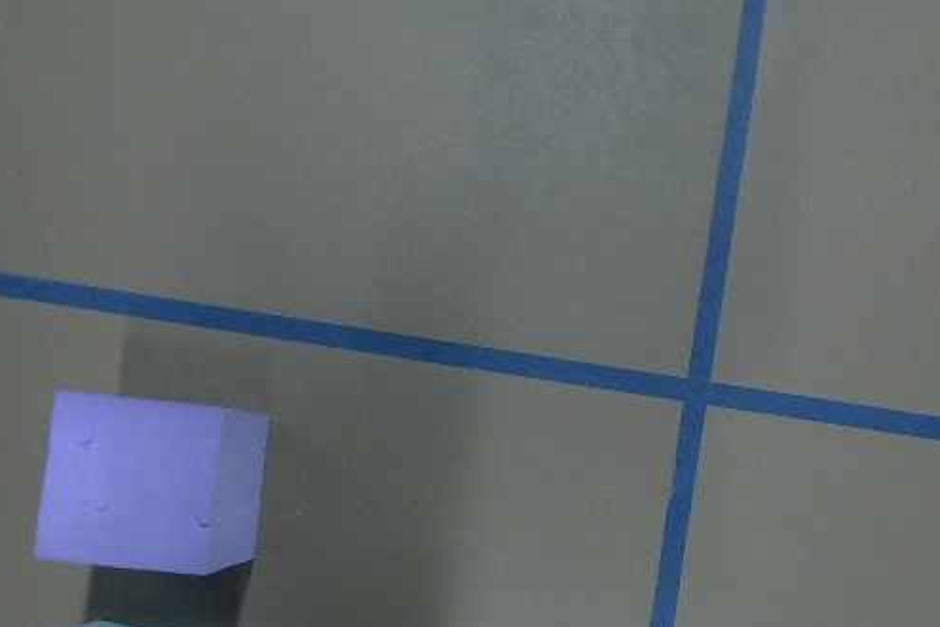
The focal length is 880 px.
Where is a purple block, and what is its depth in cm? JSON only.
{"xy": [150, 481], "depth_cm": 31.3}
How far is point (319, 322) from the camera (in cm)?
37.7
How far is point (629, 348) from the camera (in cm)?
37.7
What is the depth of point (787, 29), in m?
0.383
